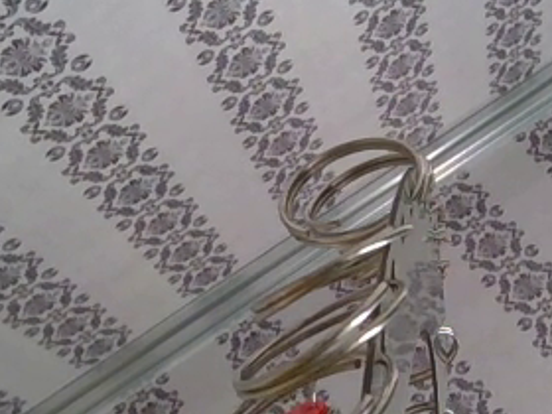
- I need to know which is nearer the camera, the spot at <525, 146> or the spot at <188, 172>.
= spot at <188, 172>
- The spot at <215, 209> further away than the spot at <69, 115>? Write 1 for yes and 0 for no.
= 1
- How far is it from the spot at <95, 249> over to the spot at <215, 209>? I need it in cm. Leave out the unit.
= 12.1
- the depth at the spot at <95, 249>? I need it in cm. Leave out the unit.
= 71.0
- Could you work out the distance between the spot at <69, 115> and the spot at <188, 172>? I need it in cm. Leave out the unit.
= 14.2
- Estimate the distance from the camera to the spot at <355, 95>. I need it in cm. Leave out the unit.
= 74.4
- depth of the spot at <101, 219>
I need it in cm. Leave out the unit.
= 68.5
